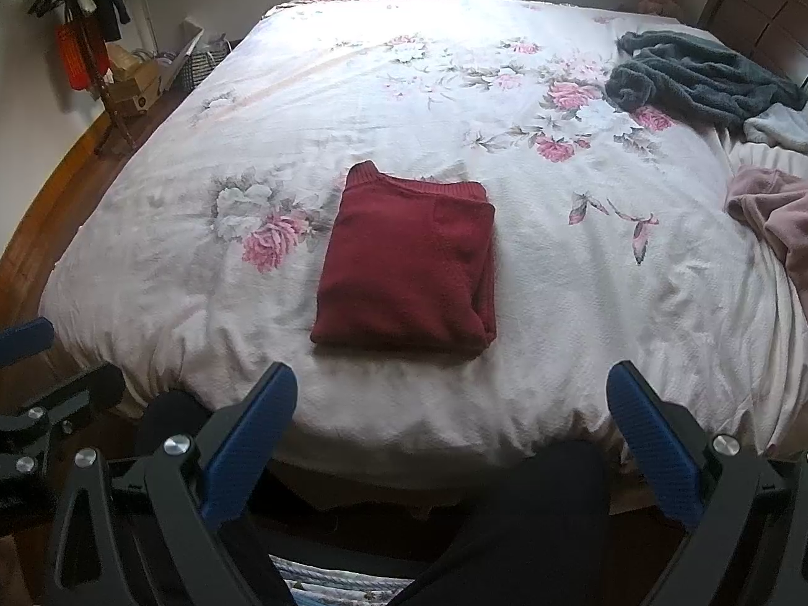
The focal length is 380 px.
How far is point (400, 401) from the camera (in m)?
0.434
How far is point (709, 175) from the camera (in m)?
0.709
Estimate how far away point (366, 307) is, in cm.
47.1
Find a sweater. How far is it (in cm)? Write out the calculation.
Pixel: (406, 271)
Edge pixels: (327, 250), (495, 276)
Apparent span = sqrt((495 - 327)^2 + (276 - 250)^2) = 170 px
Real span ≈ 24.1 cm
Distance from the camera = focal length * real span / apparent span = 380 * 24.1 / 170 = 53.9 cm
